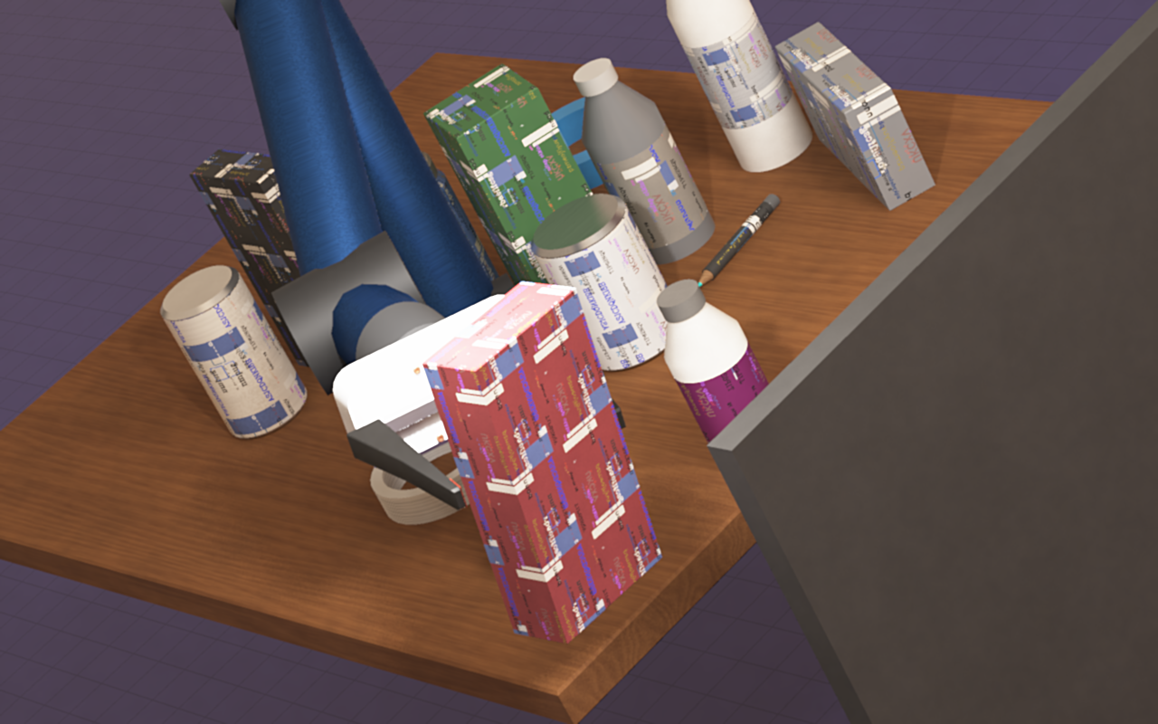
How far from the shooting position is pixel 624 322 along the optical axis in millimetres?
2662

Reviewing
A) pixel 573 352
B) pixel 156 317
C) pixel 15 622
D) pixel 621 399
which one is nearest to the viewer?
pixel 573 352

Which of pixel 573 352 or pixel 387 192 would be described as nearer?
pixel 573 352

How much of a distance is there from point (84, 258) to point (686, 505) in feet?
8.134

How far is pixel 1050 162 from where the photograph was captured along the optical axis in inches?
84.37

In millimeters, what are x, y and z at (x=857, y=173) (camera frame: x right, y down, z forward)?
(204, -139, 2761)

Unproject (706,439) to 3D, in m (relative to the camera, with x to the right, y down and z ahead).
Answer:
(0.085, 0.052, 2.511)

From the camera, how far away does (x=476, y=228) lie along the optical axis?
9.779 ft

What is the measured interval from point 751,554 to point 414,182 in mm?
1281

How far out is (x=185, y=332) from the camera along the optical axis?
110.25 inches

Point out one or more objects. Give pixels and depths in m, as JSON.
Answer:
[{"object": "bottle", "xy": [708, 357], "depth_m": 2.458}, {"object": "can", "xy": [233, 352], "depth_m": 2.807}]

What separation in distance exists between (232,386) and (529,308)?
867mm

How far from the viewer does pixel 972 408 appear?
2125 millimetres

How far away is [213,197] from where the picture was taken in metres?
2.831

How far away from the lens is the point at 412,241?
7.877 ft

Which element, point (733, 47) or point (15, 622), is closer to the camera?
point (733, 47)

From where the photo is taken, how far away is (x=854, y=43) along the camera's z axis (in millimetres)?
4408

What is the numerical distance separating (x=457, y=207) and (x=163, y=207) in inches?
85.76
